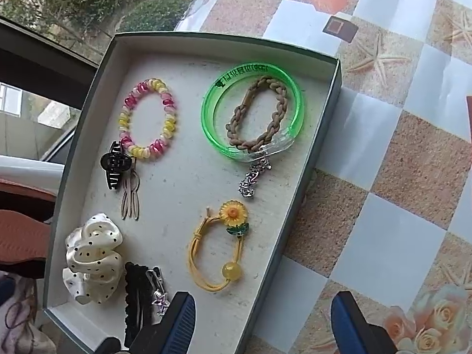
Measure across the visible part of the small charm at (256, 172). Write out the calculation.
Real span ≈ 3.3 cm
Opposite edges: (241, 196), (266, 158)
Span in the image = sqrt((266 - 241)^2 + (196 - 158)^2) = 45 px
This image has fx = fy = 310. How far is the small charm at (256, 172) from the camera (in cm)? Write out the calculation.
Depth = focal length * real span / span in the image = 310 * 3.3 / 45 = 22.7 cm
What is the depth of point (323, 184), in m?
0.214
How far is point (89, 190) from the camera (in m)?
0.272
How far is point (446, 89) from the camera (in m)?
0.185
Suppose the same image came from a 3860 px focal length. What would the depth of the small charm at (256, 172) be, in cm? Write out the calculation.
Depth = focal length * real span / span in the image = 3860 * 3.3 / 45 = 283.1 cm
